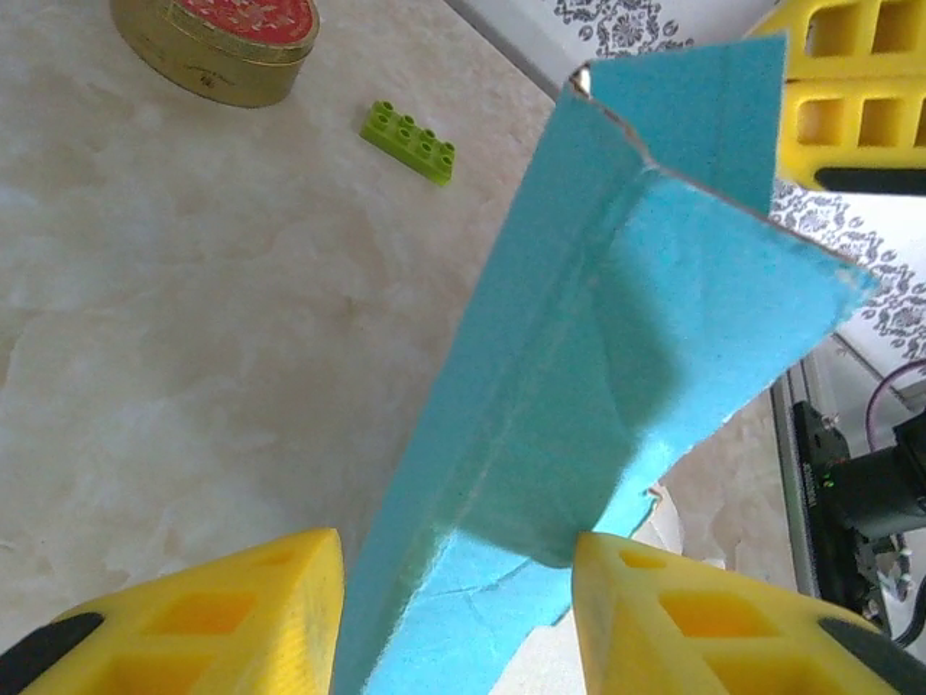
Quick one: depth of the gold tin? Reply in plain English. Answer: Around 0.276 meters.
Longest visible extent of the green brick? Reply in plain English. Answer: 0.062 meters, roughly.
Guess how far the green brick is from the lens. Reply in plain English. Answer: Approximately 0.361 meters.
How far apart, point to point, are the green brick at (391, 129) and the gold tin at (233, 51)? Reply in plain English. Answer: 0.109 meters or so.
